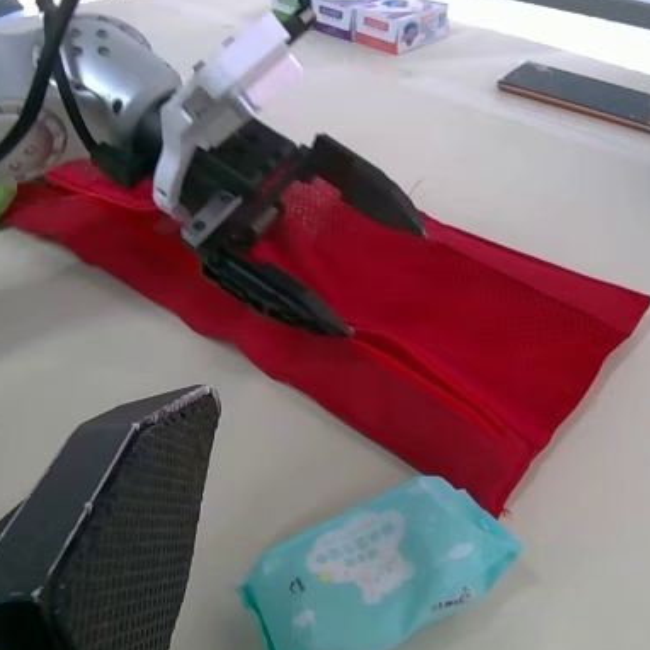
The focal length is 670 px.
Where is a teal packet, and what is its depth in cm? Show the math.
Location: (349, 587)
Edges: (261, 632), (494, 519)
Size in the image = √((494 − 261)² + (632 − 519)²) = 259 px
Real size ≈ 9.4 cm
Depth = focal length × real size / size in the image = 670 × 9.4 / 259 = 24.3 cm
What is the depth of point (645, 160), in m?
0.514
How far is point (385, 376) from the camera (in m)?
0.327
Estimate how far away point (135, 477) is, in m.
0.072
